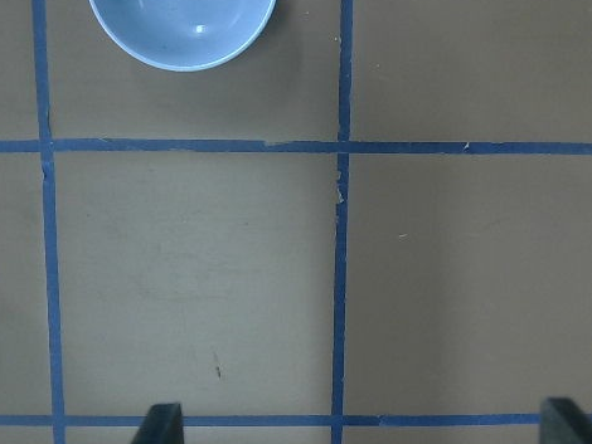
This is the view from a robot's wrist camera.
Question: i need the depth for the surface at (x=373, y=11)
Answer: 0.458 m

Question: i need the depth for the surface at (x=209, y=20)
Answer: 0.454 m

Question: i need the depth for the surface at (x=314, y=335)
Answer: 0.503 m

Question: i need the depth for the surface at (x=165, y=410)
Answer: 0.142 m

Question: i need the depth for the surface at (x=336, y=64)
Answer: 0.465 m

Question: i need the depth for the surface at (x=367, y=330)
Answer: 0.502 m

